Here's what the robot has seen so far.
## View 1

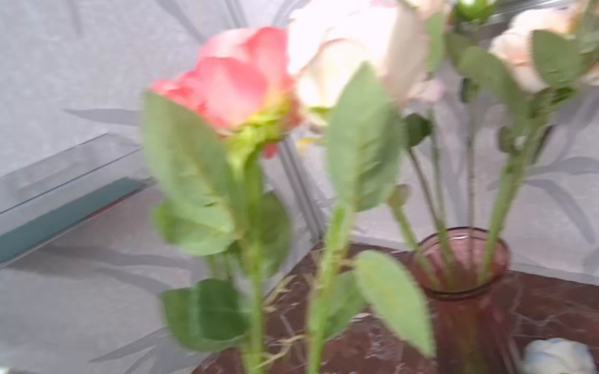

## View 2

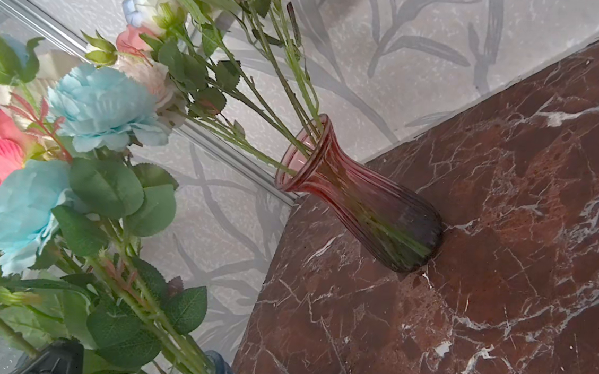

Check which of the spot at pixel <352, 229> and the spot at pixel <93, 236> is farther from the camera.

the spot at pixel <352, 229>

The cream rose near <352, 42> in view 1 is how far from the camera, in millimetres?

about 165mm

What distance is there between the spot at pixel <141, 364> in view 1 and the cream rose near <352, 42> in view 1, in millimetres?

about 711mm

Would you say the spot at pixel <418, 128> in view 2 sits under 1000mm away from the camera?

yep

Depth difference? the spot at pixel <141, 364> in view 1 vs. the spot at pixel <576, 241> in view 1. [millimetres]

about 185mm

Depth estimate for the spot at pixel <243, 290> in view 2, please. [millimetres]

about 914mm

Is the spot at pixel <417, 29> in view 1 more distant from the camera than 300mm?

nope

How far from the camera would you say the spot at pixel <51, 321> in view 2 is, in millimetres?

about 305mm

